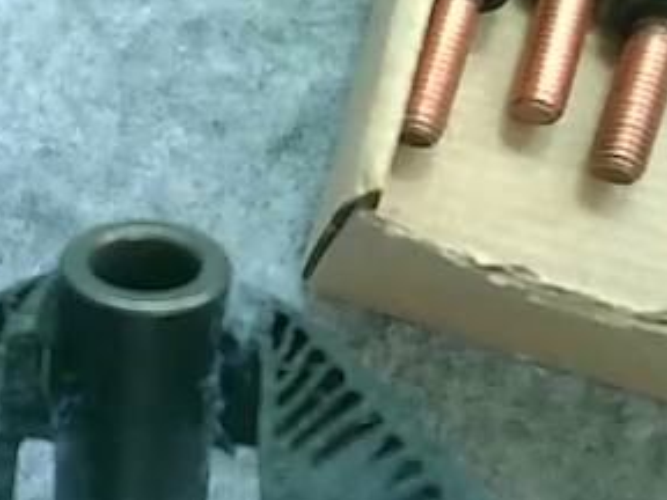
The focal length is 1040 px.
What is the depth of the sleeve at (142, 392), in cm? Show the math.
Physical size ≈ 1.9 cm
Edge pixels: (46, 382), (214, 401)
Size in the image = √((214 - 46)² + (401 - 382)²) = 169 px
Depth = focal length × physical size / size in the image = 1040 × 1.9 / 169 = 11.7 cm
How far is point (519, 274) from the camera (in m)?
0.133
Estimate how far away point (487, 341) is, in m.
0.172
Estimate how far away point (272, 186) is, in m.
0.187
